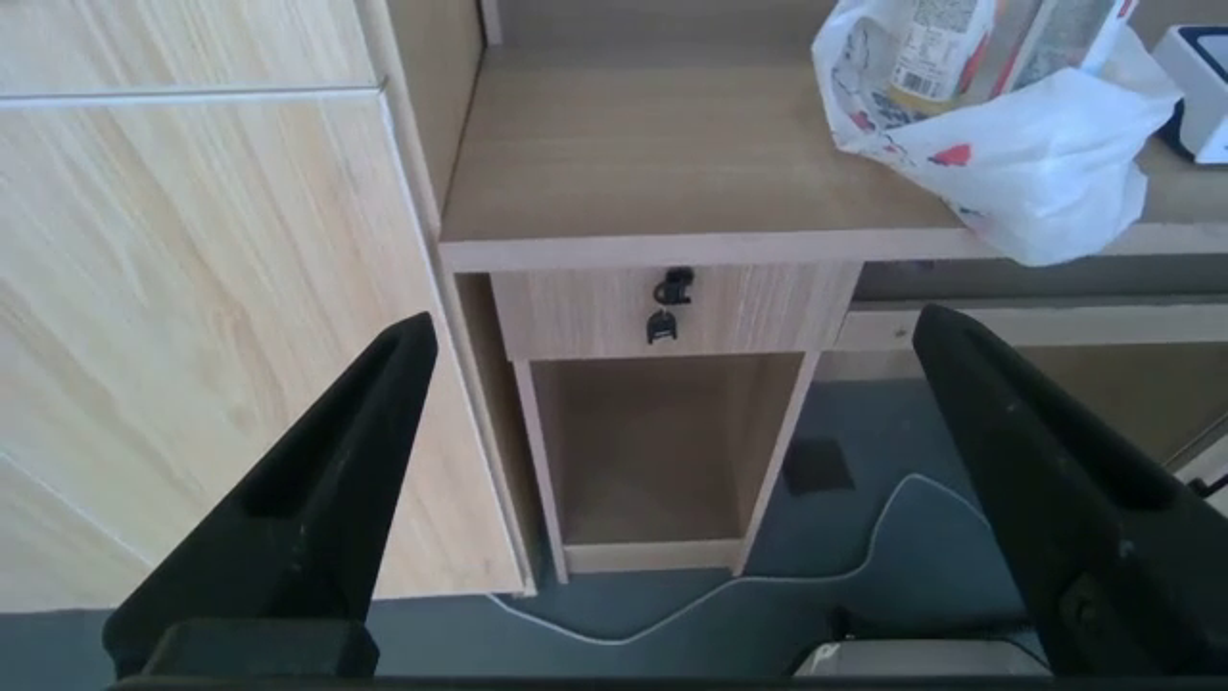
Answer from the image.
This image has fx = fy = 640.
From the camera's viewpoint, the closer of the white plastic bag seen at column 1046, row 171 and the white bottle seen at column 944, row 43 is the white plastic bag.
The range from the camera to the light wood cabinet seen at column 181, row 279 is 46cm.
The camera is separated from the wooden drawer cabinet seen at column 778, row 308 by 53cm.
